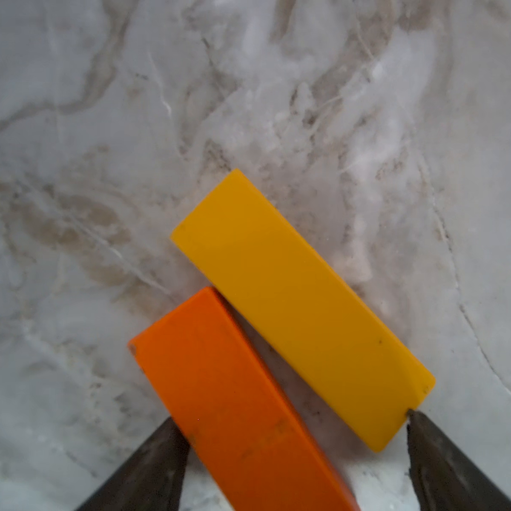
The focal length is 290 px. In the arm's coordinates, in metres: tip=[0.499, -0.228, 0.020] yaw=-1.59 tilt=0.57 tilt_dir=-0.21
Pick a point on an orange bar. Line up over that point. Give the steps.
Orange bar: pixel (230, 399)
Spot straight below the gripper: (296, 428)
Error right in the image ≈ -0.020 m
Error up in the image ≈ 0.015 m
Image right, in the arm's axes = (cos(yaw), sin(yaw)) = (cos(-1.59), sin(-1.59)) = (-0.019, -1.000)
Image up, in the arm's axes = (-sin(yaw), cos(yaw)) = (1.000, -0.019)
Move = error right × image right + error up × image up = -0.020 × (-0.019, -1.000) + 0.015 × (1.000, -0.019) = (0.015, 0.020) m
Goal = tip + move = (0.499, -0.228) + (0.015, 0.020) = (0.514, -0.208) m
Length of the move = √(0.015² + 0.020²) = 0.025 m
Lined up before moving (within 0.02 m)? 0.025 ≥ 0.02, so no
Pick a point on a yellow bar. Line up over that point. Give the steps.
Yellow bar: pixel (291, 301)
Spot straight below the gripper: (296, 428)
Error right in the image ≈ -0.003 m
Error up in the image ≈ 0.040 m
Image right, in the arm's axes = (cos(yaw), sin(yaw)) = (cos(-1.59), sin(-1.59)) = (-0.019, -1.000)
Image up, in the arm's axes = (-sin(yaw), cos(yaw)) = (1.000, -0.019)
Move = error right × image right + error up × image up = -0.003 × (-0.019, -1.000) + 0.040 × (1.000, -0.019) = (0.040, 0.002) m
Goal = tip + move = (0.499, -0.228) + (0.040, 0.002) = (0.539, -0.226) m
Length of the move = √(0.040² + 0.002²) = 0.040 m
Lined up before moving (within 0.02 m)? 0.040 ≥ 0.02, so no
